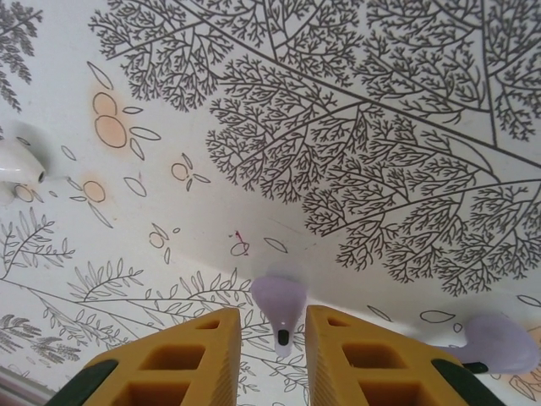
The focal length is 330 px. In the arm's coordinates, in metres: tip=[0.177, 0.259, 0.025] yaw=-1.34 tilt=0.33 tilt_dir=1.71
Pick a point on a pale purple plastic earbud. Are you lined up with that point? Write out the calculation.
Pale purple plastic earbud: at (278, 302)
Spot straight below the gripper: (279, 310)
Error right in the image ≈ -0.001 m
Error up in the image ≈ 0.001 m
Image right, in the arm's axes = (cos(yaw), sin(yaw)) = (cos(-1.34), sin(-1.34)) = (0.229, -0.973)
Image up, in the arm's axes = (-sin(yaw), cos(yaw)) = (0.973, 0.229)
Move = error right × image right + error up × image up = -0.001 × (0.229, -0.973) + 0.001 × (0.973, 0.229) = (0.001, 0.001) m
Goal = tip + move = (0.177, 0.259) + (0.001, 0.001) = (0.178, 0.260) m
Distance to move = √(0.001² + 0.001²) = 0.001 m
Lined up (within 0.02 m)? 0.001 < 0.02, so yes
